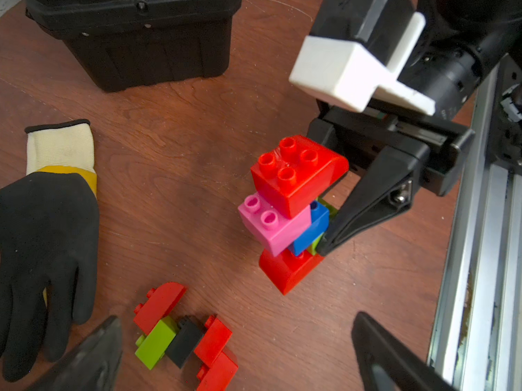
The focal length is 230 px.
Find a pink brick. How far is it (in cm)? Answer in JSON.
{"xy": [276, 230], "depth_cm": 11.8}
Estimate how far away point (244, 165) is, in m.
0.300
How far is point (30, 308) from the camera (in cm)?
21.6
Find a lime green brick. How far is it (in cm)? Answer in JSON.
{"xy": [152, 345], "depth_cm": 20.1}
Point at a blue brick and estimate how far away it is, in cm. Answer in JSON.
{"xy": [318, 210], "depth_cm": 13.9}
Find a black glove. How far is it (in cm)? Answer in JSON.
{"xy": [39, 215], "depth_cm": 25.2}
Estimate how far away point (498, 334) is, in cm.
24.4
